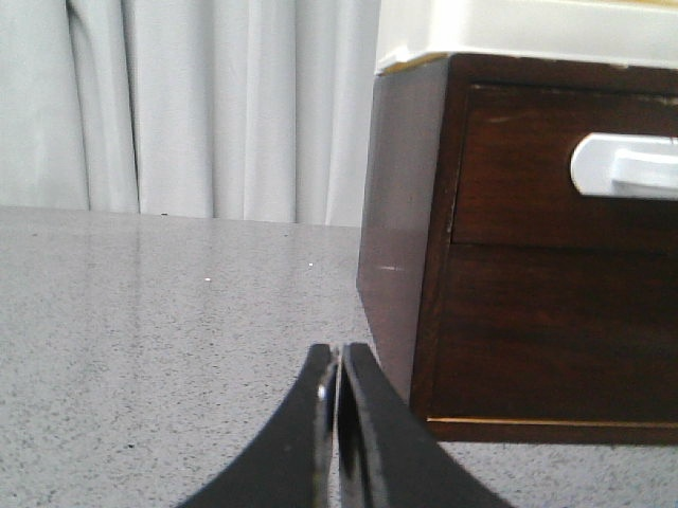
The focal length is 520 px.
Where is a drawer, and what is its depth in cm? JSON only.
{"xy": [519, 198], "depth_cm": 26.8}
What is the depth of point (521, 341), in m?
0.29
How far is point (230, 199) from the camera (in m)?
0.78
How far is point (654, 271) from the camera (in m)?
0.28
